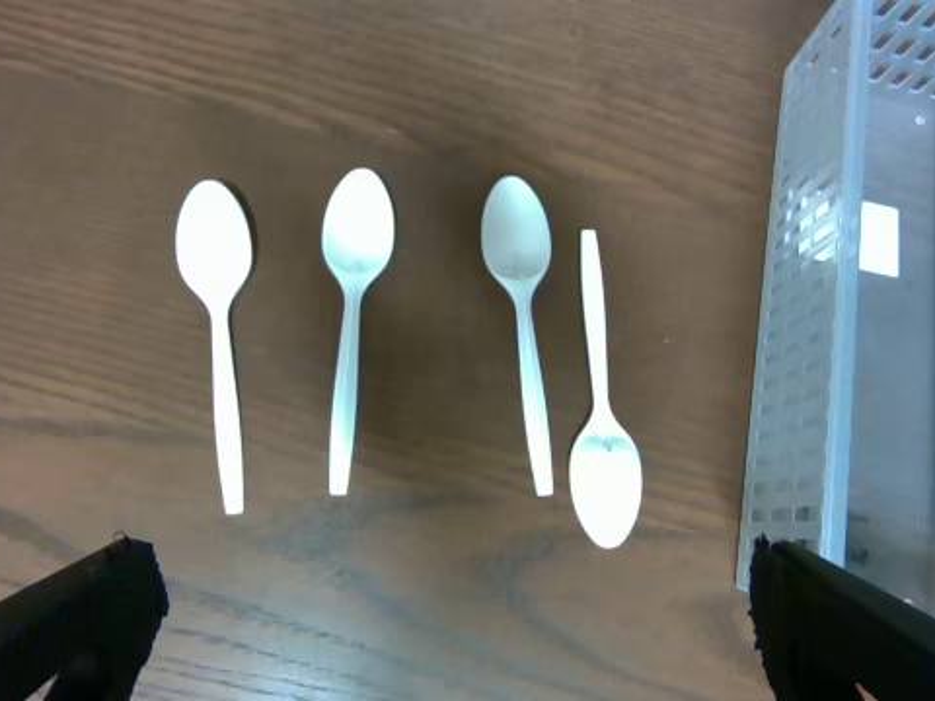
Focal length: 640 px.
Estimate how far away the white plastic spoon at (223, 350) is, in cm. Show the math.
Actual size ≈ 17.1 cm
Endpoints: (207, 181), (240, 512)
Size in the image = √((240 - 207)² + (512 - 181)²) = 333 px
Depth = focal length · actual size / size in the image = 640 · 17.1 / 333 = 32.9 cm
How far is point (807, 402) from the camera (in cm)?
27.9
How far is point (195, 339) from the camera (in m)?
0.319
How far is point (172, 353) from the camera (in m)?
0.316
